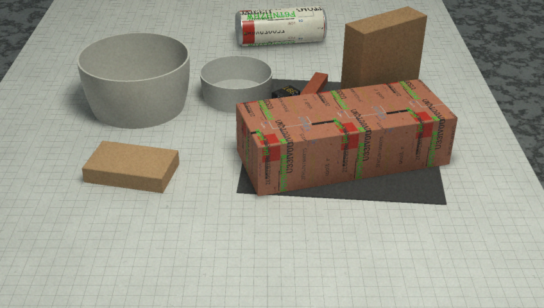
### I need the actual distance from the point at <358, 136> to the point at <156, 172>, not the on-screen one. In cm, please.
22

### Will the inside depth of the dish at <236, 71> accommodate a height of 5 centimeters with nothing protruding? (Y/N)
N

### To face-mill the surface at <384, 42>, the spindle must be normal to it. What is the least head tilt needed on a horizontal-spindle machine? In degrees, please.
0

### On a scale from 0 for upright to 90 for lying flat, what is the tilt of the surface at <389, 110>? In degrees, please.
90

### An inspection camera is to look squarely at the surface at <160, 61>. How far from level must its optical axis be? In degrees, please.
9

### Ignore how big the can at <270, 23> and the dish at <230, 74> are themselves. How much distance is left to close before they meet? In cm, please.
9

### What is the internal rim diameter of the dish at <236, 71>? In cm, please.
9

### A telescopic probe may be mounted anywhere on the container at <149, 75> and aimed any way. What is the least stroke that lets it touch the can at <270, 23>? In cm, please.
14

